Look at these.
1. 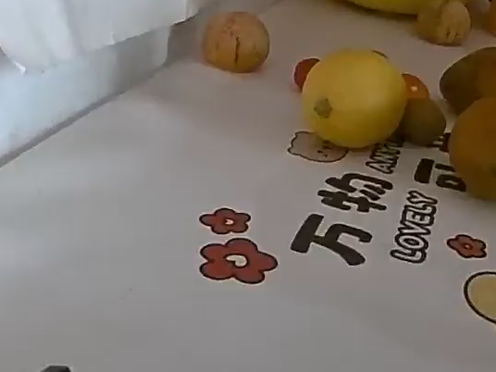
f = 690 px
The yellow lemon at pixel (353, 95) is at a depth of 0.351m.
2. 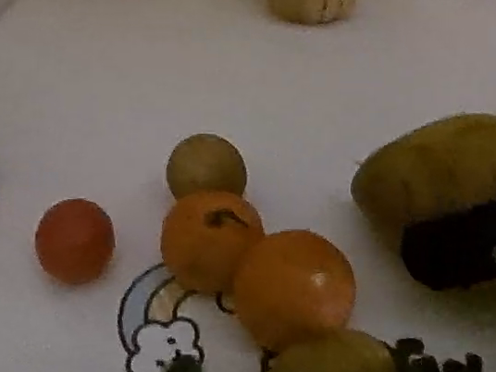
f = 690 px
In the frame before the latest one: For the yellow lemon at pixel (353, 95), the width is 0.057m.
